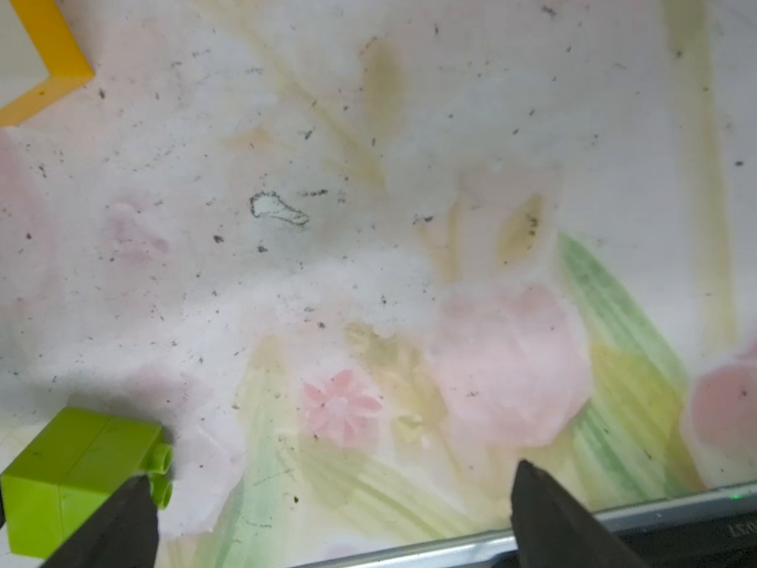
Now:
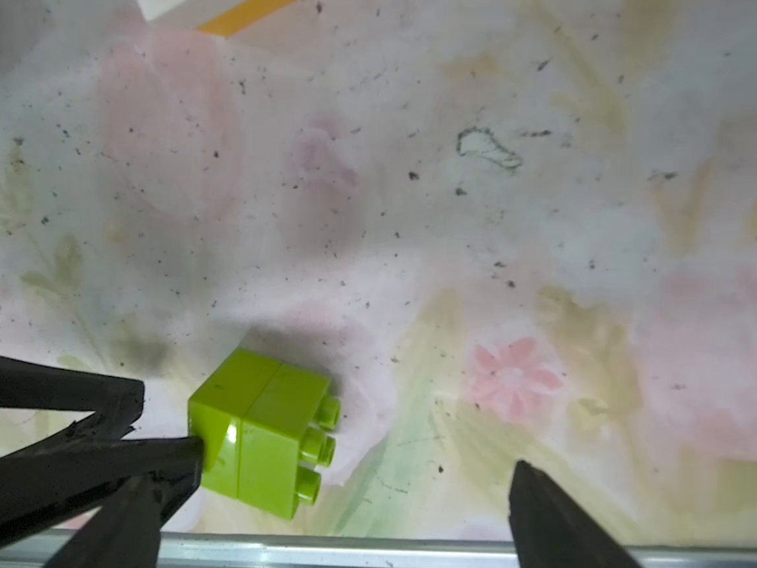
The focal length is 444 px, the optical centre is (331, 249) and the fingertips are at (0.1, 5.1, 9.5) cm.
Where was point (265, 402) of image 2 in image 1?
[89, 461]
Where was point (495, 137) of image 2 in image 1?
[282, 198]
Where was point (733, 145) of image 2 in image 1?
[471, 190]
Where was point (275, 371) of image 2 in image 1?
[101, 428]
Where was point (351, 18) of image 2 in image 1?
[133, 102]
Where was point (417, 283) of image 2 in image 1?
[241, 334]
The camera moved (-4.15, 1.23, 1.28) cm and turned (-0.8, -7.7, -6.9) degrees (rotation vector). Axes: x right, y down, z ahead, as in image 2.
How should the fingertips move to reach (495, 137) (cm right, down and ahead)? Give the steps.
In image 1: (282, 198)
Lens distortion: small
Without the rotation = (282, 198) rotated by (0.8, 7.7, 6.9) degrees = (349, 190)
Shift in x = 349 − 495 = -146 px
Pixels from centre = 349 − 331 = 18 px
Depth = (focal length × move right − pixels from centre × move ahead) / shift = (444 × (-4.15) − 18 × 1.28) / (-146) = (-1842.6 − 23.04) / (-146) = -1865.64 / (-146) = 12.8 cm
Right of the camera ≈ 4.7 cm
Down from the camera ≈ -3.0 cm
From the fingertips = (right, down, depth) − fingertips = (4.7, -3.0, 12.8) − (0.1, 5.1, 9.5) = (4.6, -8.1, 3.3) cm
Is that point where the fingertips would close? no
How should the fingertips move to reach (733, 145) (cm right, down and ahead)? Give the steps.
In image 1: (471, 190)
Lens distortion: small
Without the rotation = (471, 190) rotated by (0.8, 7.7, 6.9) degrees = (547, 202)
Shift in x = 547 − 733 = -186 px
Pixels from centre = 547 − 331 = 216 px
Depth = (focal length × move right − pixels from centre × move ahead) / shift = (444 × (-4.15) − 216 × 1.28) / (-186) = (-1842.6 − 276.48) / (-186) = -2119.08 / (-186) = 11.4 cm
Right of the camera ≈ 10.4 cm
Down from the camera ≈ -2.5 cm
From the fingertips = (right, down, depth) − fingertips = (10.4, -2.5, 11.4) − (0.1, 5.1, 9.5) = (10.3, -7.6, 1.9) cm
Is that point where the fingertips would close? no
